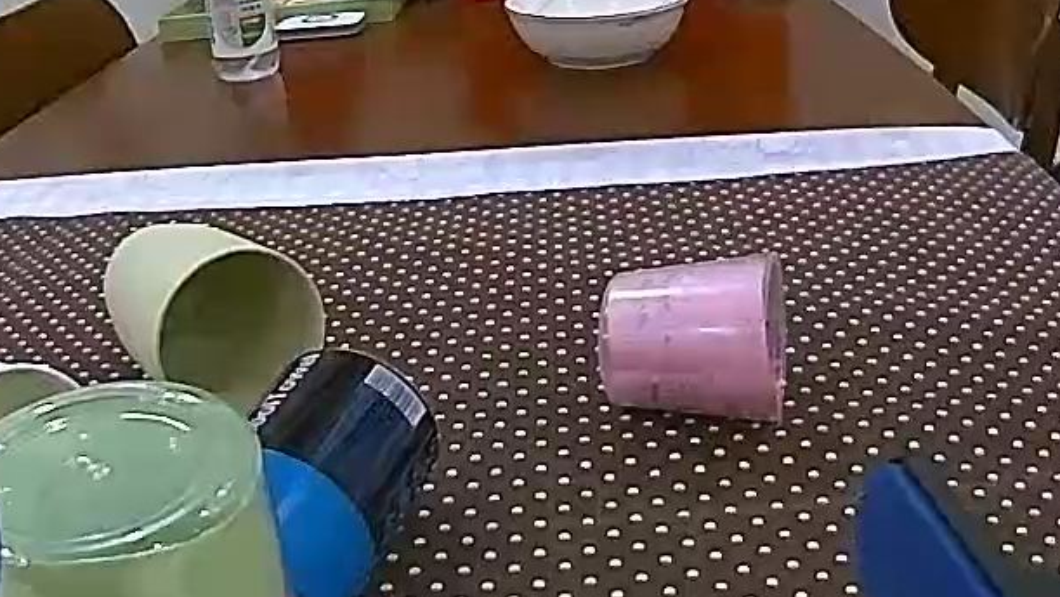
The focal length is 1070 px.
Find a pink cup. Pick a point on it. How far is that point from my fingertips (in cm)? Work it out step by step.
Where the fingertips would meet: at (435, 464), depth ≈ 12.9 cm
Pink cup: at (694, 339), depth ≈ 39.1 cm
Forward = object depth - fingertip depth = 39.1 - 12.9 = 26.2 cm
Right of the fingertips ≈ 10.0 cm
Down from the fingertips ≈ 2.7 cm
Straight-line distance = √(forward² + right² + down²) = √(26.2² + 10.0² + 2.7²) = 28.2 cm
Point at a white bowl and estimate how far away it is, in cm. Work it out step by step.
Position in the image: (588, 25)
Edges: (514, 24), (679, 24)
Span in pixels = 679 - 514 = 165 px
Physical span ≈ 14.6 cm
Distance from the camera = focal length · physical span / span in pixels = 1070 · 14.6 / 165 = 94.7 cm
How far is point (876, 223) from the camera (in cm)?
57.0
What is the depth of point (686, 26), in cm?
105.1
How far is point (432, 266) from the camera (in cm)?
58.5
